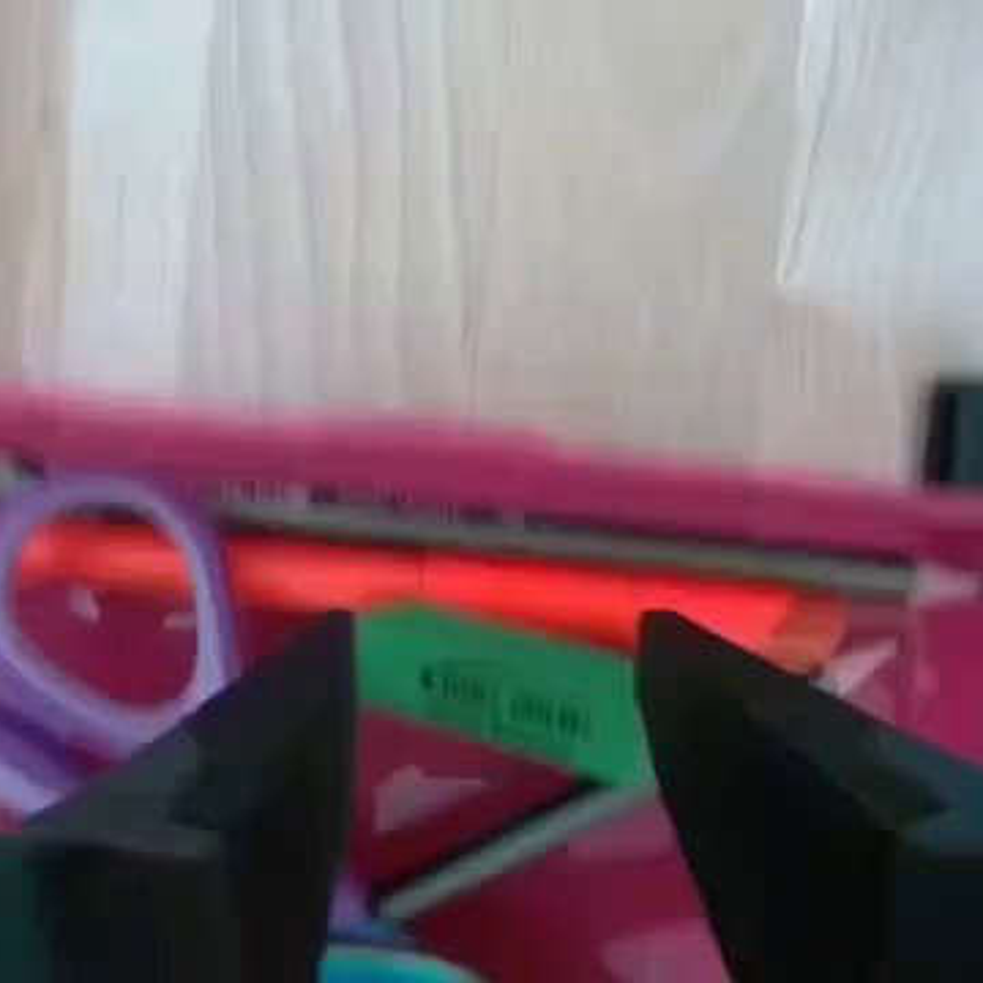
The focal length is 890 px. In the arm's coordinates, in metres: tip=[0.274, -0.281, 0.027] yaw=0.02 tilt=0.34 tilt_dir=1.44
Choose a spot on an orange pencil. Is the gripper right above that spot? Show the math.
Orange pencil: pixel (443, 580)
Where the gripper would land: (480, 623)
Offset right in the image ≈ -0.005 m
Offset up in the image ≈ 0.006 m
Image right, in the arm's axes = (cos(yaw), sin(yaw)) = (cos(0.02), sin(0.02)) = (1.000, 0.020)
Image up, in the arm's axes = (-sin(yaw), cos(yaw)) = (-0.020, 1.000)
Move = offset right × image right + offset up × image up = -0.005 × (1.000, 0.020) + 0.006 × (-0.020, 1.000) = (-0.005, 0.006) m
New position = tip + move = (0.274, -0.281) + (-0.005, 0.006) = (0.269, -0.275) m
Distance to move = √((-0.005)² + 0.006²) = 0.008 m
Lined up (within 0.02 m)? 0.008 < 0.02, so yes
